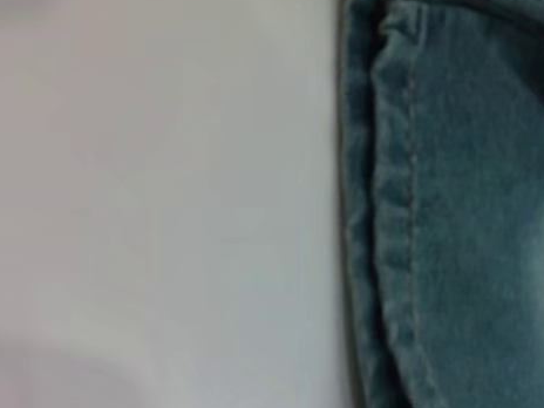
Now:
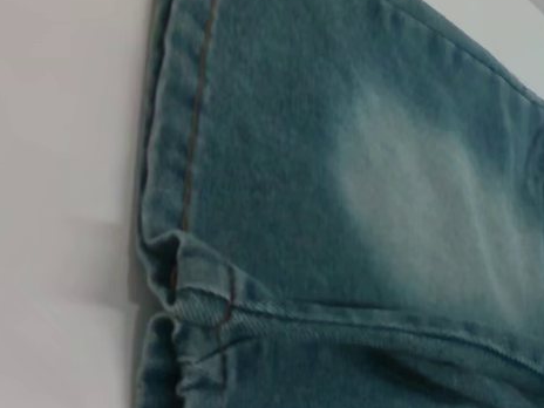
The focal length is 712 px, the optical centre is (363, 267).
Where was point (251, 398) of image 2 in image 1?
[432, 65]
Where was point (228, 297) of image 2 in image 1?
out of view
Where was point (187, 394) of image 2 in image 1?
[389, 32]
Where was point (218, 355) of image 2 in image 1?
[416, 4]
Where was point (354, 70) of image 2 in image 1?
out of view
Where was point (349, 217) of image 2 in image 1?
out of view
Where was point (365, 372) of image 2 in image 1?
[524, 81]
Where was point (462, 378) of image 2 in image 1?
out of view
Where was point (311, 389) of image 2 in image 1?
[479, 79]
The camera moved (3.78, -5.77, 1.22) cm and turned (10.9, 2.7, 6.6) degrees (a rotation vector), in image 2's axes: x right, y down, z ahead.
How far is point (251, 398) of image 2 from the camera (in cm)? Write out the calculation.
Same point in image 1: (432, 65)
Lens distortion: small
Without the rotation = (432, 65) rotated by (-10.9, -2.7, -6.6) degrees = (381, 201)
Disparity in y = 201 - 398 = -197 px
Pixels from centre = 201 - 267 = -66 px
Depth = (focal length * move down - pixels from centre * move ahead) / disparity = (712 * (-5.77) - (-66) * 1.22) / (-197) = (-4108.24 - (-80.52)) / (-197) = -4027.72 / (-197) = 20.4 cm
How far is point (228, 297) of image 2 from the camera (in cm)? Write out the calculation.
Same point in image 1: out of view, so can't triangulate
Estimated depth: about 18.5 cm
